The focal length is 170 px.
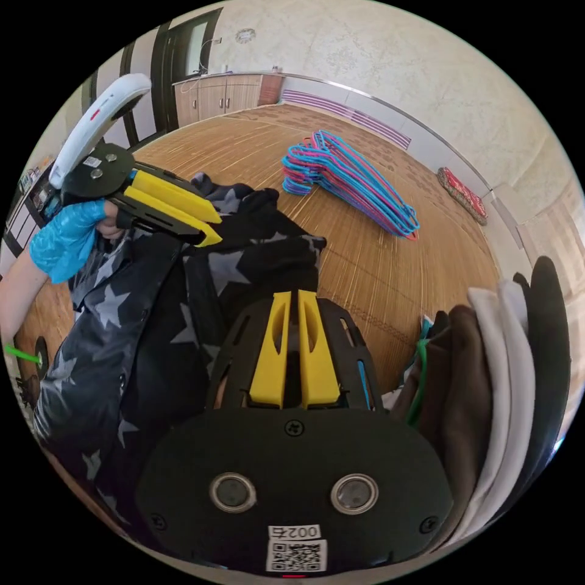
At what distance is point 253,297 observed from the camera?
0.789ft

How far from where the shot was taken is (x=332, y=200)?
1.342ft

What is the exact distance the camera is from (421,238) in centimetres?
46.4

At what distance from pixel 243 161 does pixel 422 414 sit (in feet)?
2.21

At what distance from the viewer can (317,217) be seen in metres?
0.36

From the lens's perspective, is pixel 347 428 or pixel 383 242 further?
pixel 383 242

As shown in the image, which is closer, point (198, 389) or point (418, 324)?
point (198, 389)

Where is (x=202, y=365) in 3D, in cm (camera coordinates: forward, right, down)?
(19.6, -12.4, 9.1)

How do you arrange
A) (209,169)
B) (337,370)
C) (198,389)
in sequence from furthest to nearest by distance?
(209,169)
(198,389)
(337,370)

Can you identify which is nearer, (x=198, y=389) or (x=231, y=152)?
(x=198, y=389)

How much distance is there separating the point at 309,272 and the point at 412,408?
250 millimetres

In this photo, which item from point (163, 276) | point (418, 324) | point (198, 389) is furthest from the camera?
point (418, 324)

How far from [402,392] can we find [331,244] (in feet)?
0.98

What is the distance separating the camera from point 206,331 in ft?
0.69

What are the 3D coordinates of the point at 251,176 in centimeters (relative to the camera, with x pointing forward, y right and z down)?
(38.5, -11.6, -32.2)

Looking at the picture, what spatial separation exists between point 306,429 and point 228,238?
0.29m

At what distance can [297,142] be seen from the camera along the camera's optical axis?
0.55m

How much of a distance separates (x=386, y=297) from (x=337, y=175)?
0.31 meters

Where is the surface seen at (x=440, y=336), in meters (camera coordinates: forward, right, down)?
(0.140, 0.155, 0.043)

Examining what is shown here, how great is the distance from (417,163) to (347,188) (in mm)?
1547

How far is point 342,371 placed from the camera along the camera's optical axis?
67 mm

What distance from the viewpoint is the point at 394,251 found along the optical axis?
0.39 m

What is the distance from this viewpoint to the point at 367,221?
411 millimetres
